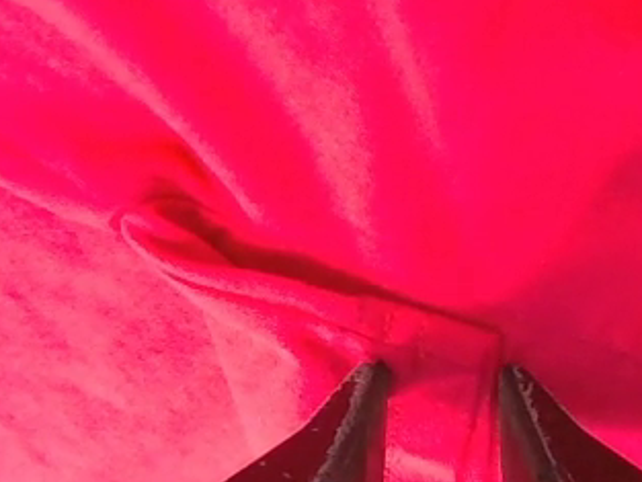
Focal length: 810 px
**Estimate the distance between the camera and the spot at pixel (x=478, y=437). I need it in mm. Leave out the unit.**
146

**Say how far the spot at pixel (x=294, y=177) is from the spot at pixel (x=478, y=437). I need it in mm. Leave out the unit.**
58

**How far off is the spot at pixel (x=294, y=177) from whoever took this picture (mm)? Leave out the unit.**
141

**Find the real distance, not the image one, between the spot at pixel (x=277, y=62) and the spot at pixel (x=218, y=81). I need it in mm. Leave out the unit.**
11

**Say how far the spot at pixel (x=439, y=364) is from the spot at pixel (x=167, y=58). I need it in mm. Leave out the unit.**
70

